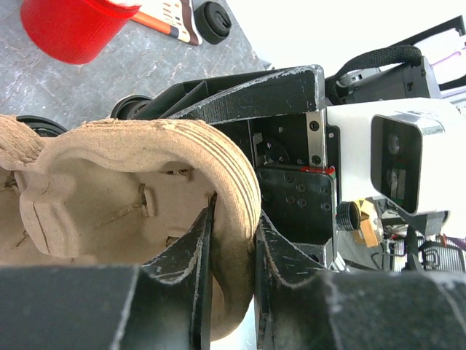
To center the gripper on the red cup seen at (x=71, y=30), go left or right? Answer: The red cup seen at (x=71, y=30) lies to the gripper's left.
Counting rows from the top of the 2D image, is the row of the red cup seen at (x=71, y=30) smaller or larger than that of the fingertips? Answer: The row number is smaller for the red cup seen at (x=71, y=30).
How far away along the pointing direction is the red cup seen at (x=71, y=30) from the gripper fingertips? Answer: The gripper's remaining advance to be level with the red cup seen at (x=71, y=30) is 29.1 cm.
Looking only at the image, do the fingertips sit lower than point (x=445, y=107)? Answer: Yes.
